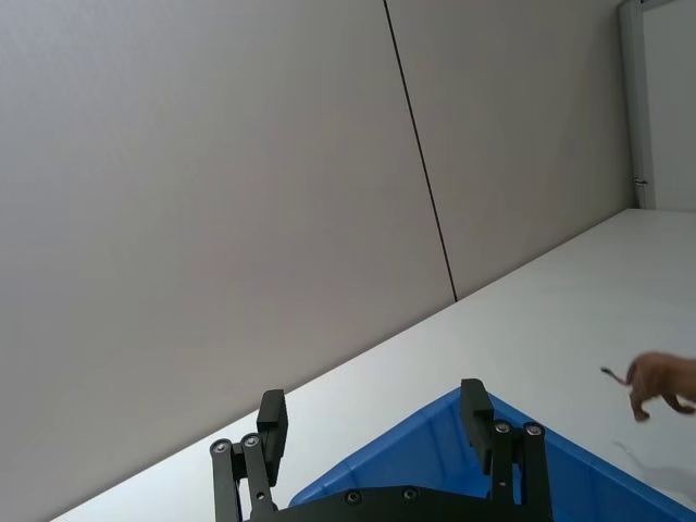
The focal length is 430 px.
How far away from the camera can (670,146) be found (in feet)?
2.29

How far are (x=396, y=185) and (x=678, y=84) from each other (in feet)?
1.59

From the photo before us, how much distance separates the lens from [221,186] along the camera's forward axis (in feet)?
1.59

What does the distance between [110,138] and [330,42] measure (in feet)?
0.89

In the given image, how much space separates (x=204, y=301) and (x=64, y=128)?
0.22 meters

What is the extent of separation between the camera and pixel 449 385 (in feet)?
1.55

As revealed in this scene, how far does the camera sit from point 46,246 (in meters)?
0.42

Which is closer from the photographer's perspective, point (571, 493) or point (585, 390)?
point (571, 493)

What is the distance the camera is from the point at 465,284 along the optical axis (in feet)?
2.18

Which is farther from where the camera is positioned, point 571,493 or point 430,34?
point 430,34

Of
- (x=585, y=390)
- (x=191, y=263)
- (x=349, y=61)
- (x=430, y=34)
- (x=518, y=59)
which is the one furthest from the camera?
(x=518, y=59)

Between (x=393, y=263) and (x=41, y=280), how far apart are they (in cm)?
40.7

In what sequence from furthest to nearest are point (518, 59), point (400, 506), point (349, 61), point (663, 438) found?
1. point (518, 59)
2. point (349, 61)
3. point (663, 438)
4. point (400, 506)

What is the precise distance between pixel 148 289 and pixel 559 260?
1.958 ft

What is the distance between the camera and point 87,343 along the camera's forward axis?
0.44 meters

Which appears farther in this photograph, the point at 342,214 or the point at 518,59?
the point at 518,59

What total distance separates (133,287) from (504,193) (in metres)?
0.53

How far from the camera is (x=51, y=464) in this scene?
1.445 feet

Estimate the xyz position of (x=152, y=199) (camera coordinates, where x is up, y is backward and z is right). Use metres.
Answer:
(0.059, -0.455, -0.210)

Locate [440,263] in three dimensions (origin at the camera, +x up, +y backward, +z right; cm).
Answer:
(-1.4, -63.6, 13.5)

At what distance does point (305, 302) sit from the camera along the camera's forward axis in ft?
1.80

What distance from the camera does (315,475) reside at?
0.40 metres

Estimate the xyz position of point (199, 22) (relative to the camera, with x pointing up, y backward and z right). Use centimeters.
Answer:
(24.5, -44.8, -15.9)
